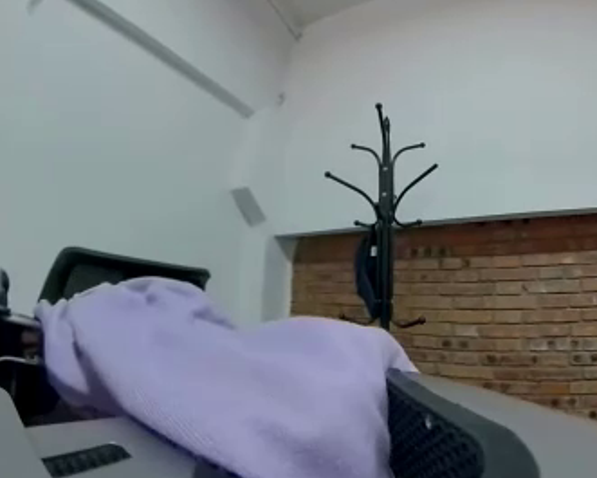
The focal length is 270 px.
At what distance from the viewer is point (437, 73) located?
3.595ft

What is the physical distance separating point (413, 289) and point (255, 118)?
4.309 feet

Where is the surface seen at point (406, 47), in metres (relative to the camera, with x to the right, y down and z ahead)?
(0.544, -1.073, 1.240)

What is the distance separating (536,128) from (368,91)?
0.873 meters

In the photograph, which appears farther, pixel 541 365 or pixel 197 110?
pixel 197 110

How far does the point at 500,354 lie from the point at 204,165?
1.616 meters

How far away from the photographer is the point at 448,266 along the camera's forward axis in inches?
41.18

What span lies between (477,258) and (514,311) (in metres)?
0.270

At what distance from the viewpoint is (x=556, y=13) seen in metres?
0.722

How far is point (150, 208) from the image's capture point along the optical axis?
117.7cm

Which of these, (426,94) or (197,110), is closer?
(426,94)

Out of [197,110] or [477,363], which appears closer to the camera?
[477,363]

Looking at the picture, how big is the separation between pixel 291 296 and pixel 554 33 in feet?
6.499

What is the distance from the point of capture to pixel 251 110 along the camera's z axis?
5.163ft

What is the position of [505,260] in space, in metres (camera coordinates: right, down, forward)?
(0.828, 0.091, 0.890)

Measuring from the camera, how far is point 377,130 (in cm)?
124.5

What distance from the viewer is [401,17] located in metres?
1.316

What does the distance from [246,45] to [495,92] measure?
145.0 centimetres

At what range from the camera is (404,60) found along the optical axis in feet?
4.043

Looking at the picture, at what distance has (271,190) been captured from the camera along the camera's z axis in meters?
1.556

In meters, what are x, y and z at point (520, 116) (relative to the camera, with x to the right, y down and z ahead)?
(0.880, -0.523, 0.818)
